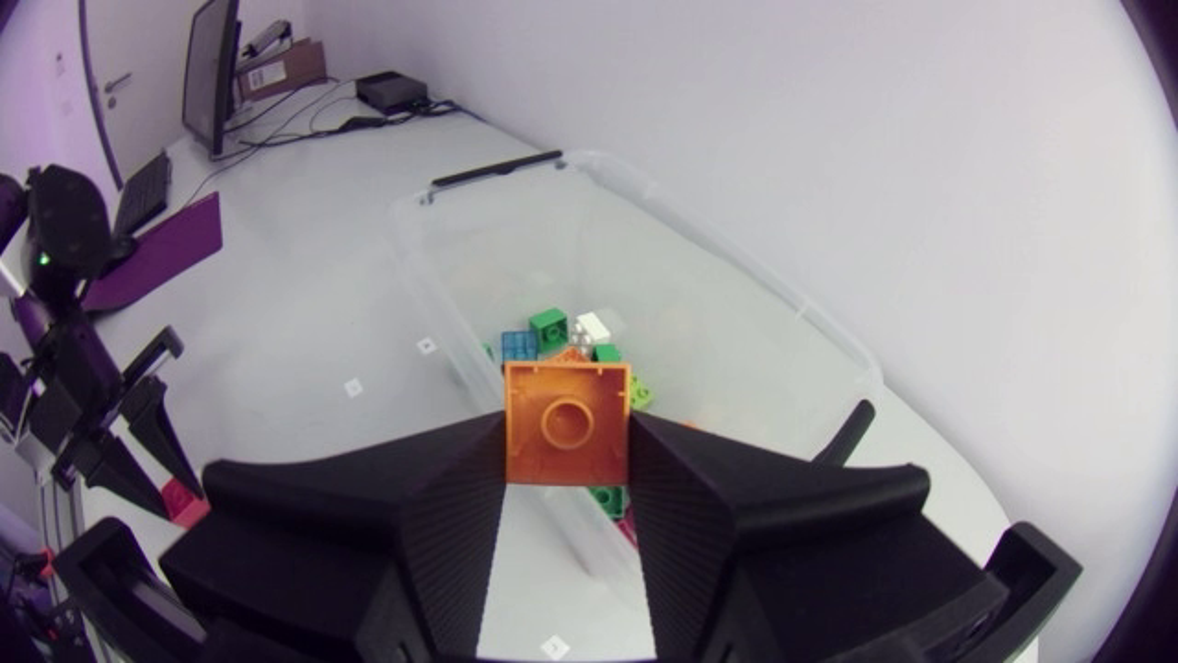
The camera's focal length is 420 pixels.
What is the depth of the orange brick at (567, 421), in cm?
10.9
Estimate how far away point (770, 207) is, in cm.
46.6
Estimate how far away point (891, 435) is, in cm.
36.0
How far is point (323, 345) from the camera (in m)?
0.377
